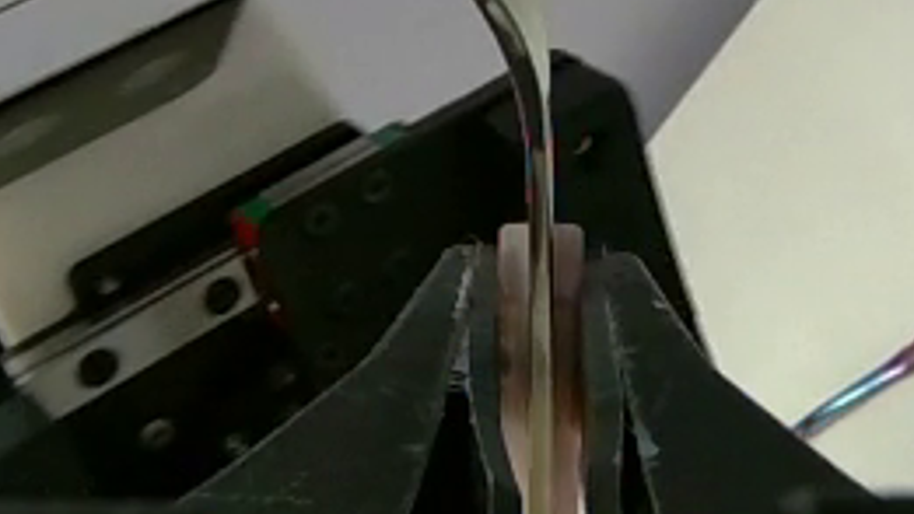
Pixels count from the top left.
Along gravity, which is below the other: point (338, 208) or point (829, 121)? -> Point (829, 121)
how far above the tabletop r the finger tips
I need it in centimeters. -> Around 34.6 centimetres
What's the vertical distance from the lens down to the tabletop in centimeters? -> Around 42.2 centimetres
